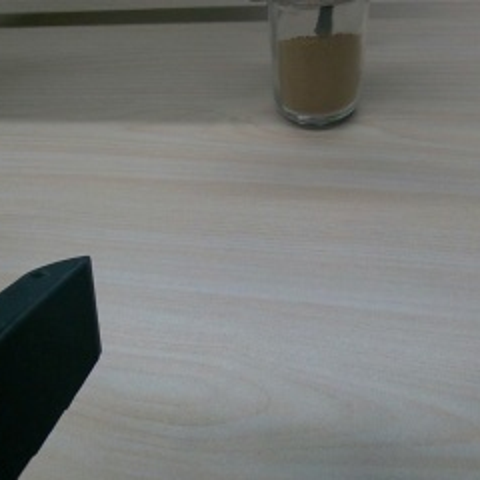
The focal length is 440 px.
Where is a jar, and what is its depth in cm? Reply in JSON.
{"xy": [317, 25], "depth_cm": 23.0}
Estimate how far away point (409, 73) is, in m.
0.31
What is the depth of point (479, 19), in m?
0.36
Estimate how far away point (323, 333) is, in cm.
17.5
